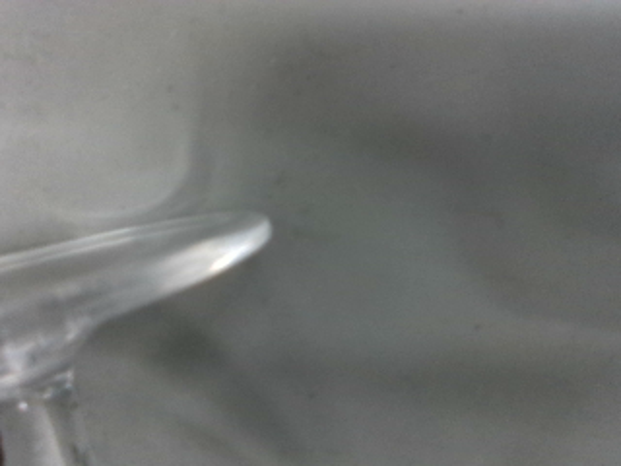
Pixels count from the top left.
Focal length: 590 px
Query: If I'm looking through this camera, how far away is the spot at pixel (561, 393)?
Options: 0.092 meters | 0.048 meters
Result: 0.092 meters
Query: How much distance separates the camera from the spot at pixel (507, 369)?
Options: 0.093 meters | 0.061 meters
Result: 0.093 meters
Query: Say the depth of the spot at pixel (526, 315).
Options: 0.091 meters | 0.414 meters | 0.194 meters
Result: 0.091 meters
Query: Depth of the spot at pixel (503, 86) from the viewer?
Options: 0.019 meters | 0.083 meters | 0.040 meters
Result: 0.083 meters
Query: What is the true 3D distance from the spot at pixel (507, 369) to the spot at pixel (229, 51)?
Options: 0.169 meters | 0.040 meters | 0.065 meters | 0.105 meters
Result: 0.065 meters
